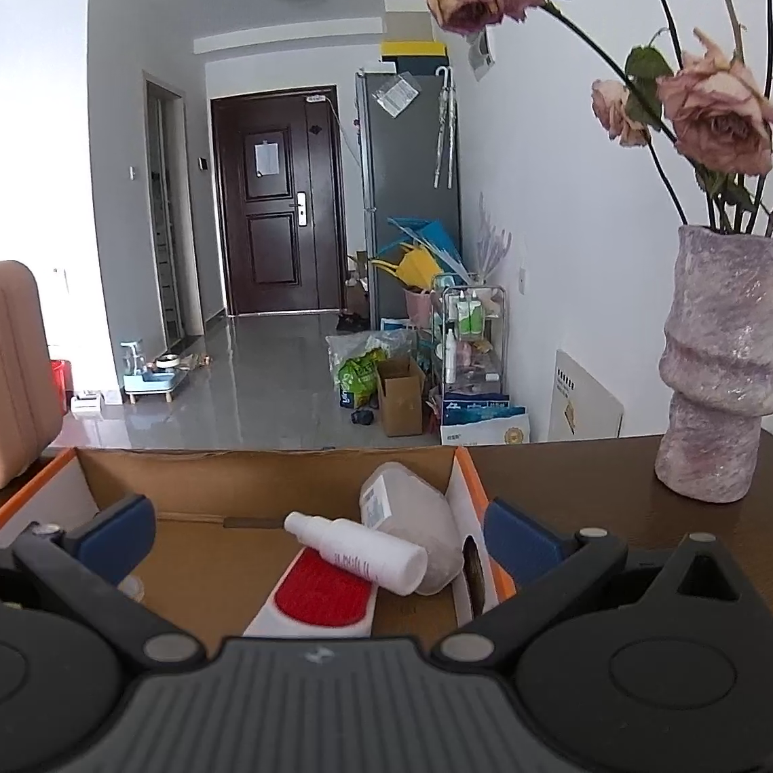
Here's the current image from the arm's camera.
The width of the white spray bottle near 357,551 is 27 mm.
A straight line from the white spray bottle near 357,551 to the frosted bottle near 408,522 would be 47 mm long.
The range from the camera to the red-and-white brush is 246 mm.
